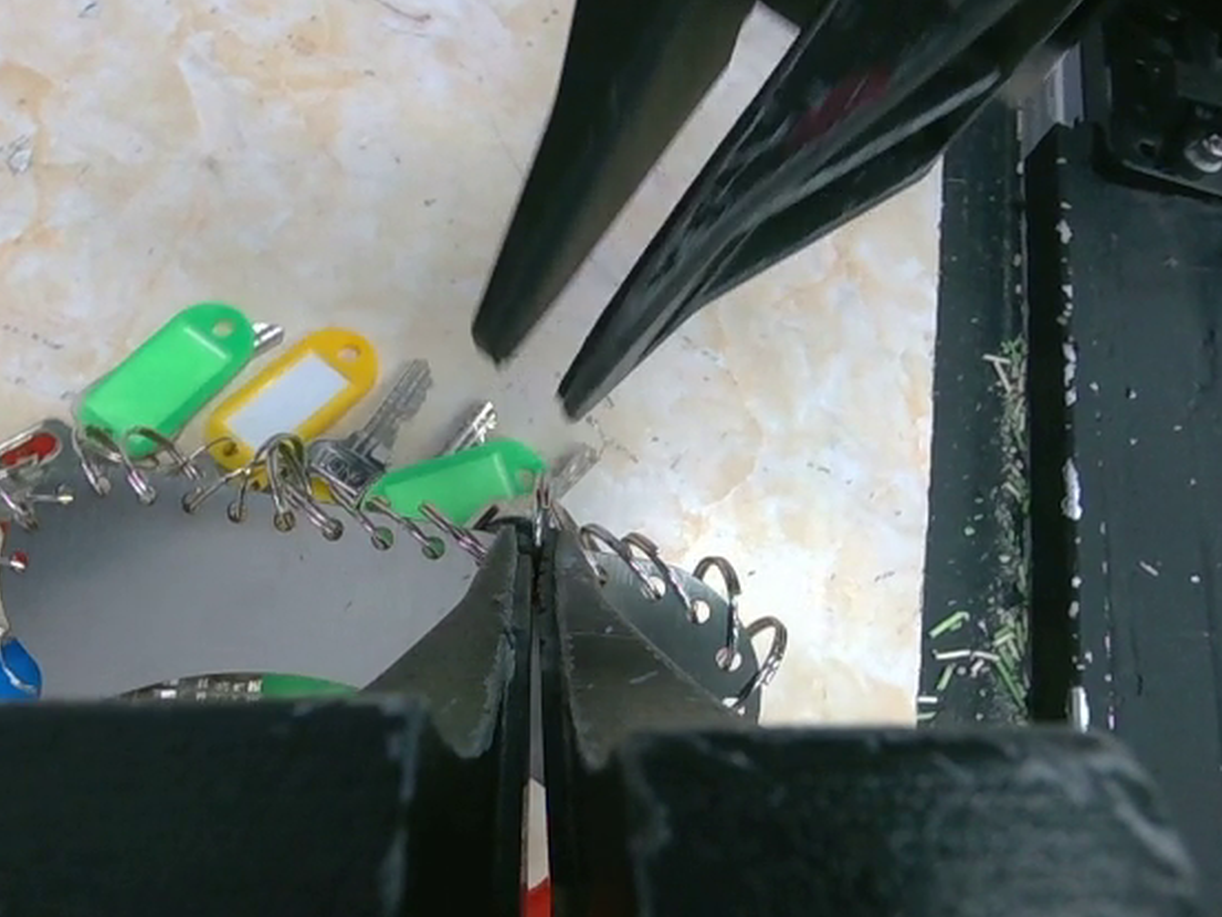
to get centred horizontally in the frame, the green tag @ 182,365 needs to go right.
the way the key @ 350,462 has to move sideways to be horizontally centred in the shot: right.
